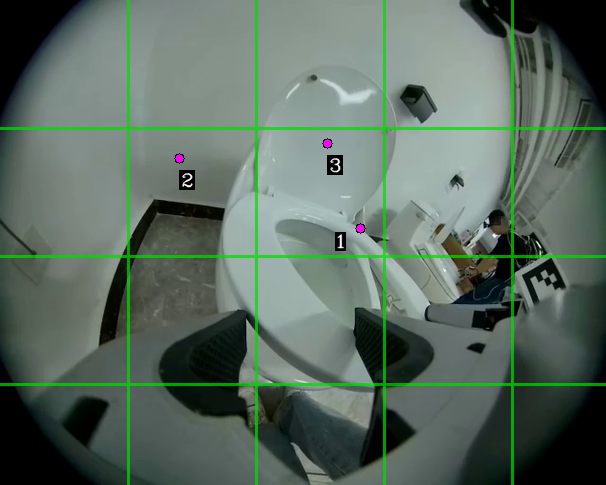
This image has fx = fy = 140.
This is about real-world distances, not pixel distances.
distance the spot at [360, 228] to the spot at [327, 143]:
0.256 m
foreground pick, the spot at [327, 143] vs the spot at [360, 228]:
the spot at [327, 143]
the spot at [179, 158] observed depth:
0.461 m
